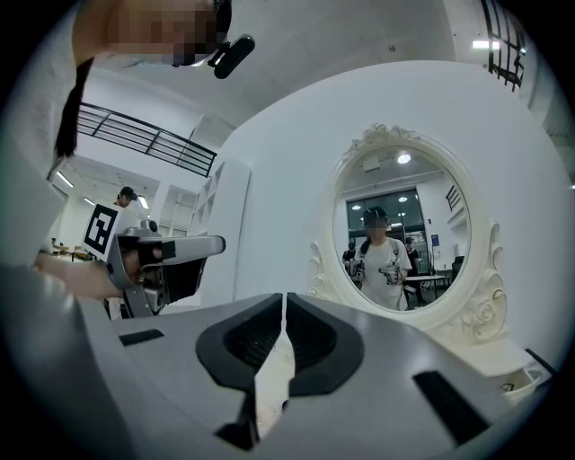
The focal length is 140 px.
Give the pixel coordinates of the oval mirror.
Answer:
(403, 236)

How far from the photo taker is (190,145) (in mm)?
2659

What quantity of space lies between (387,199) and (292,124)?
0.884 metres

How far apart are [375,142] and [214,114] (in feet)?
15.882

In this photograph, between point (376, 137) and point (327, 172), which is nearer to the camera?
point (376, 137)

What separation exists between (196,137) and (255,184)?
4.022 meters

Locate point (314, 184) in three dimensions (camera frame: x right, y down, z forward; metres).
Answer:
(0.120, -0.197, 0.609)

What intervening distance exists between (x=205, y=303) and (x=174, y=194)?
3.157 meters

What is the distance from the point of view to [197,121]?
2.897m

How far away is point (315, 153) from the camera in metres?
0.648

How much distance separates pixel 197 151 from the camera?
9.304ft

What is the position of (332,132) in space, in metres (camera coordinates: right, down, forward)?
(0.223, -0.482, 0.593)

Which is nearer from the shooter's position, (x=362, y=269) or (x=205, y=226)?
(x=362, y=269)

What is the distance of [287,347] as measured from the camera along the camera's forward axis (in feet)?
1.100

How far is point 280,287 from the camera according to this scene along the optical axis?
2.042 ft

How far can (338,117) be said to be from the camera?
58.9 cm

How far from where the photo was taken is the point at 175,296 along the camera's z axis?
15.1cm

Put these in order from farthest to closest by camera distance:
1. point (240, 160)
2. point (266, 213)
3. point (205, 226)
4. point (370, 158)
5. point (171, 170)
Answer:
point (171, 170)
point (240, 160)
point (205, 226)
point (266, 213)
point (370, 158)
